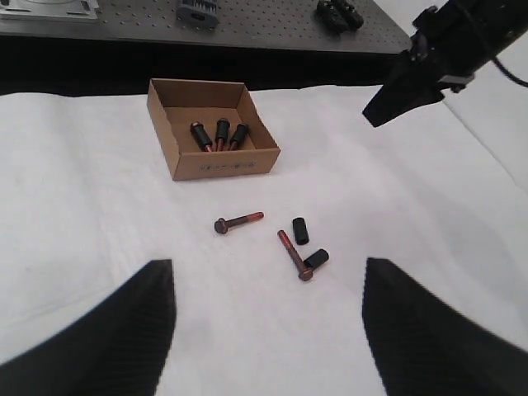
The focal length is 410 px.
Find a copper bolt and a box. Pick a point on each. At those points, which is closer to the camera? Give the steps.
Copper bolt: at (305, 272), depth ≈ 51.1 cm
Box: at (178, 102), depth ≈ 63.5 cm
Comparison: 51.1 < 63.5
Answer: copper bolt
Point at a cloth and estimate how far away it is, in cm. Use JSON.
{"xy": [409, 191], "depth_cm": 71.1}
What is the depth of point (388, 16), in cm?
104.4
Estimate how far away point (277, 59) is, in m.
0.777
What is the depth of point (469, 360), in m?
0.068
